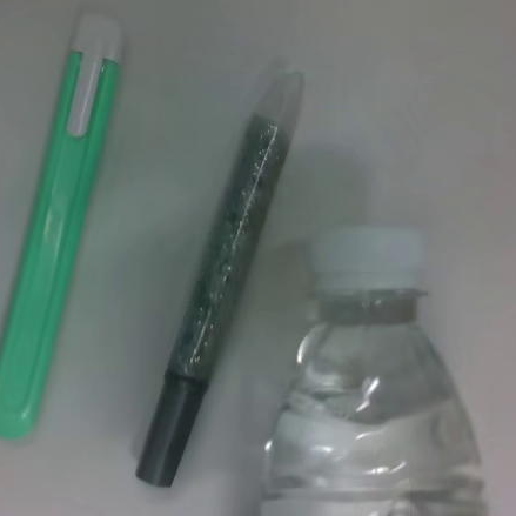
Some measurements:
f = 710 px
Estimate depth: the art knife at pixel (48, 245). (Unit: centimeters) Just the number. 21.6
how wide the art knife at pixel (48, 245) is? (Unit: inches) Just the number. 0.6
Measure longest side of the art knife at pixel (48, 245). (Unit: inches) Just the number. 5.2
